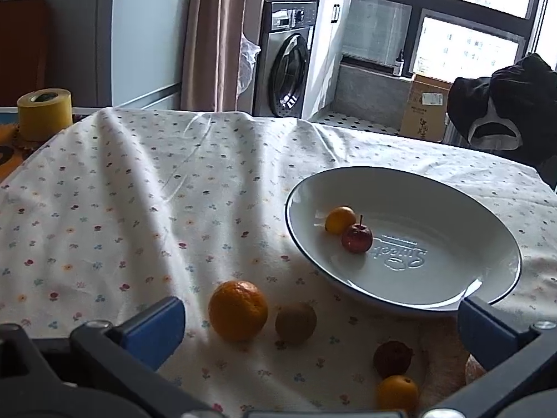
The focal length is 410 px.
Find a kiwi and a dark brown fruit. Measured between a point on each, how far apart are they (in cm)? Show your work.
Kiwi: pixel (296, 321), depth ~ 25.6 cm
Dark brown fruit: pixel (392, 357), depth ~ 24.3 cm
Gap across the image ~ 6.4 cm
Depth gap = 25.6 - 24.3 = 1.3 cm
Straight-line distance = sqrt(gap across the image**2 + depth gap**2) = sqrt(6.4**2 + 1.3**2) = 6.5 cm
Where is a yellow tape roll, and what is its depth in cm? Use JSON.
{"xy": [45, 114], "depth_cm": 43.7}
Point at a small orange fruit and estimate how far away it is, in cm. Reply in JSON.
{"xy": [340, 218], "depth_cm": 35.9}
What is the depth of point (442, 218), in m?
0.398
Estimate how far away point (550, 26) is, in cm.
204.3
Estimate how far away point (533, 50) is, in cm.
232.5
